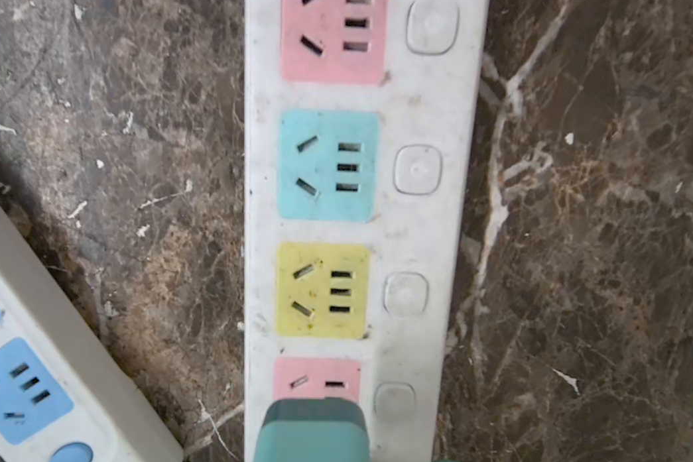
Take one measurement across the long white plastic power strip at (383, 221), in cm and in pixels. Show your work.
Real size ~ 7.5 cm
Edges: (246, 219), (459, 223)
Size in the image = sqrt((459 - 246)**2 + (223 - 219)**2) = 213 px
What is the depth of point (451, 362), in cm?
20.6
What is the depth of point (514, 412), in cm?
21.2
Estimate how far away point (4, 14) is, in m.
0.167
